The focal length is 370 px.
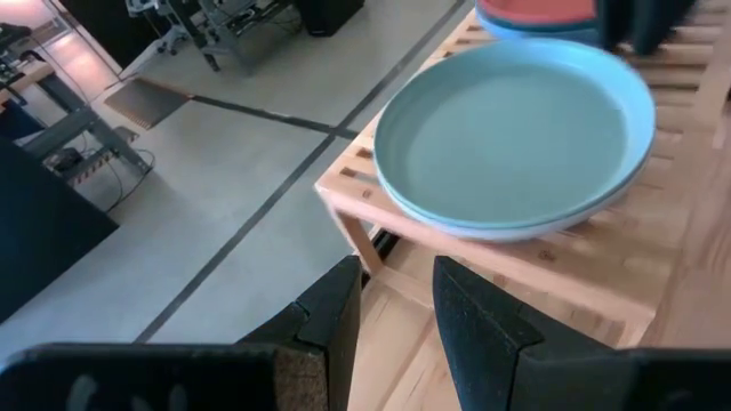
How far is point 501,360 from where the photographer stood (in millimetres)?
65

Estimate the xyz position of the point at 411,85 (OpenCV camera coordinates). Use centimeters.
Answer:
(3.6, -10.3, 30.8)

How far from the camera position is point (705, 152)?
231 mm

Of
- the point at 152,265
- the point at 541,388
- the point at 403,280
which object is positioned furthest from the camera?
the point at 152,265

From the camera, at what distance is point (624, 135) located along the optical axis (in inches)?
9.31

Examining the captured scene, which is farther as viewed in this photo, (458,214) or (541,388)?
(458,214)

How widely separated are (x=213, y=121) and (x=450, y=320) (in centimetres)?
315.5

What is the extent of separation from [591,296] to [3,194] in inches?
101.61

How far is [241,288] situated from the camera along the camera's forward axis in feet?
5.486

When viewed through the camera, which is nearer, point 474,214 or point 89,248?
point 474,214

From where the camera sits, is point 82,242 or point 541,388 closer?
point 541,388

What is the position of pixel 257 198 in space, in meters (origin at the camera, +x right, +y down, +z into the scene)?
(-0.621, -0.061, 2.078)

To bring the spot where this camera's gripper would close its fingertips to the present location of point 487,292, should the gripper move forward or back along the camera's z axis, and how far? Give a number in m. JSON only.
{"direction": "back", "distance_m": 0.029}

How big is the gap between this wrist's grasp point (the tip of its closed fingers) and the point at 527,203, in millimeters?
154

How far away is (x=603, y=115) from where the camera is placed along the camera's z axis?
252 mm

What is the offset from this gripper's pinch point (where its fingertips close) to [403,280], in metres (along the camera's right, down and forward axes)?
(0.032, 0.064, 0.322)

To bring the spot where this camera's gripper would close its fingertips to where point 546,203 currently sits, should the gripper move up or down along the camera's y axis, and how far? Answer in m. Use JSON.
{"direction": "up", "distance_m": 0.022}

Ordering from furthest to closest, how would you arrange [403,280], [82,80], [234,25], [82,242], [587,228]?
1. [82,80]
2. [234,25]
3. [82,242]
4. [403,280]
5. [587,228]

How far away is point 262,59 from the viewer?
3.434 metres

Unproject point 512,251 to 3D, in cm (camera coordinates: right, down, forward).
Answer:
(8.9, 2.7, 22.9)

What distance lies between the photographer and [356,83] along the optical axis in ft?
8.524

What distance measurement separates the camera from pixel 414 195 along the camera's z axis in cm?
25.7

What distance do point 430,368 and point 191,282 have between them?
5.618ft

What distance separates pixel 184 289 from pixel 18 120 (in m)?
1.519

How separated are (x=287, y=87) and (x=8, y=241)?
76.42 inches

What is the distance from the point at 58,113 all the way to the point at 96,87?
1.992 m

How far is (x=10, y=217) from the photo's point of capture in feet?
6.226
